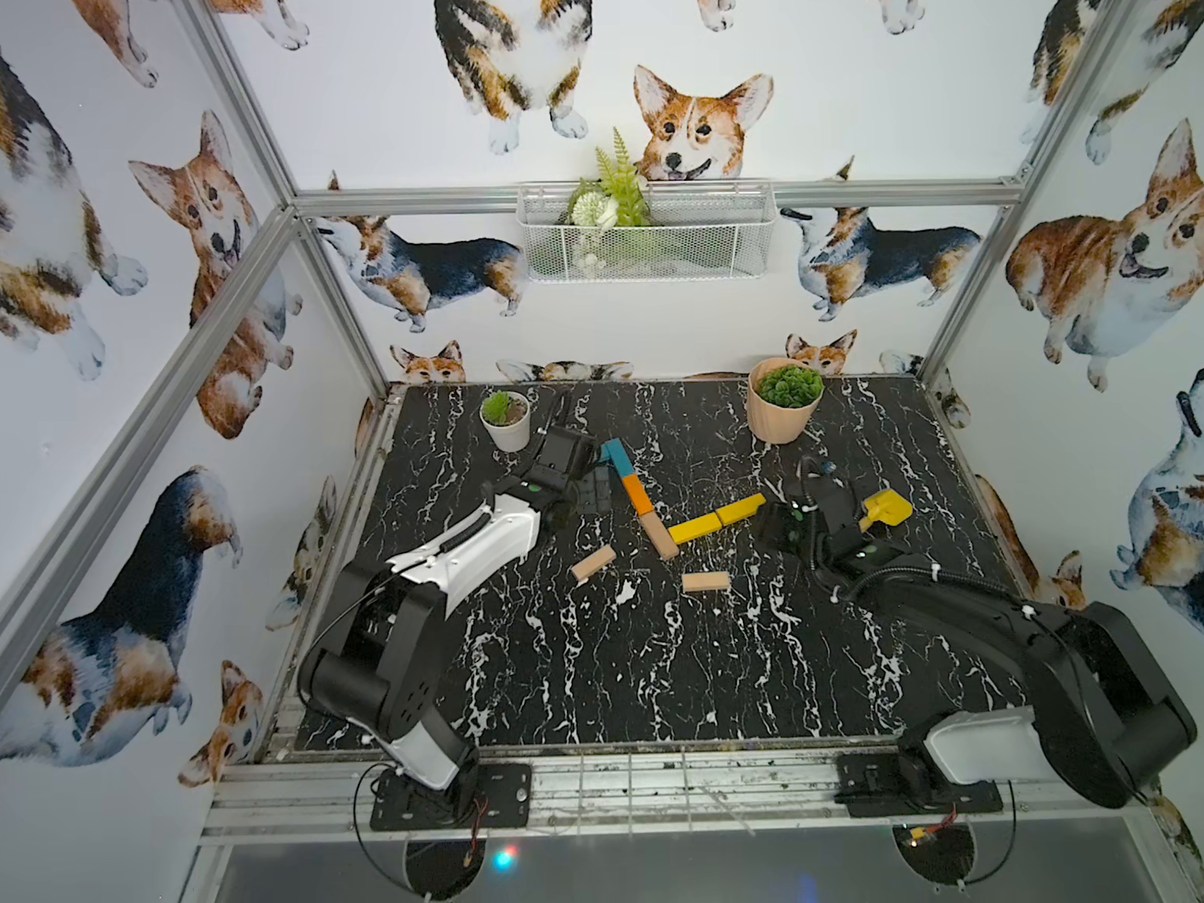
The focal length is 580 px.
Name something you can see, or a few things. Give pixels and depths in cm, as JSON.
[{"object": "orange block", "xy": [639, 499], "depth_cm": 104.3}, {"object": "small green plant", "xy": [496, 405], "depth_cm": 105.3}, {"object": "green succulent plant", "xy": [790, 386], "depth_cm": 106.4}]
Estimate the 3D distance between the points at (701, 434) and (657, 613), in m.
0.386
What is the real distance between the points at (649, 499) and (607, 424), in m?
0.204
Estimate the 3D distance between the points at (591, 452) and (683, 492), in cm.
36.2
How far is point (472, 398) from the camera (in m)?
1.222
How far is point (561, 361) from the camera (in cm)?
123.8
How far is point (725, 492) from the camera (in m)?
1.065
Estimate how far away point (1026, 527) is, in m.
1.029
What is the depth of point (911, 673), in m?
0.854
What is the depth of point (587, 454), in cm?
75.7
